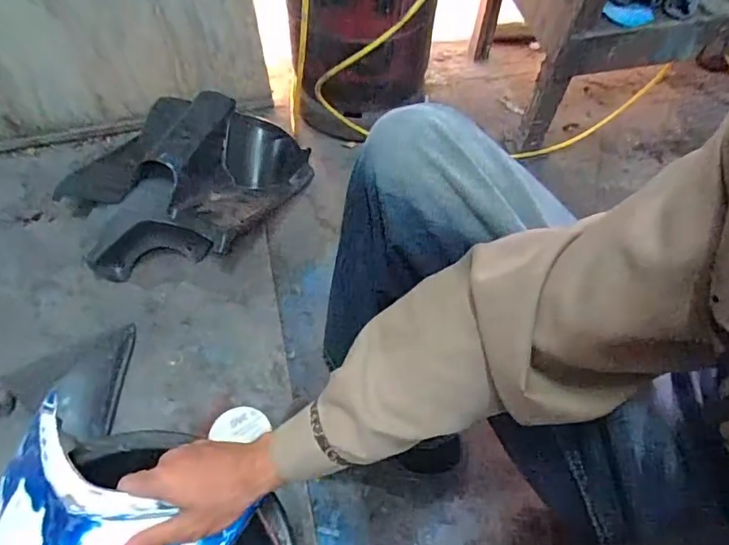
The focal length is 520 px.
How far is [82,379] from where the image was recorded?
82.8 cm

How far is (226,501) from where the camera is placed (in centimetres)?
45.5

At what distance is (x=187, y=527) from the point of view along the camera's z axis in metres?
0.448

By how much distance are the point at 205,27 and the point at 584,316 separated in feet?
3.457

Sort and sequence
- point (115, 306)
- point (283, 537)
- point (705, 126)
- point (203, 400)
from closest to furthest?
point (283, 537) < point (203, 400) < point (115, 306) < point (705, 126)

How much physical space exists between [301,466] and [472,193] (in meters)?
0.275

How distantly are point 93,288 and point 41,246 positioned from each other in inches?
5.96

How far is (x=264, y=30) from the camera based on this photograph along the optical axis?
130.3 cm

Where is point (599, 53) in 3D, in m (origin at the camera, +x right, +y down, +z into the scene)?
(0.422, -0.395, 0.940)

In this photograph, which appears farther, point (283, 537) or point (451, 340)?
point (283, 537)

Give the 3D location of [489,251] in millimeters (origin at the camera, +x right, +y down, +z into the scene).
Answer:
(97, -17, 409)

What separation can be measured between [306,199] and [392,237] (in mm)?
643

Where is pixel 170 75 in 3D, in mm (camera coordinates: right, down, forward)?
(-426, -433, 1134)

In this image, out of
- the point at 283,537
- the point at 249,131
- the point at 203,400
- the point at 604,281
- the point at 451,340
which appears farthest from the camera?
the point at 249,131

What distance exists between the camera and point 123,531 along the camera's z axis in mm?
455

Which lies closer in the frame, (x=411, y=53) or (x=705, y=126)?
(x=411, y=53)

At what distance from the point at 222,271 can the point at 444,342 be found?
64.1cm

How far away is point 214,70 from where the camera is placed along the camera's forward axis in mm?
1157

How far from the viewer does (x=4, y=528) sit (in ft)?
1.563

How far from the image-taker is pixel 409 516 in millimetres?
758

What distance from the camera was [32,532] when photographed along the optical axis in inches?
18.18

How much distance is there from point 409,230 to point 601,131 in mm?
935
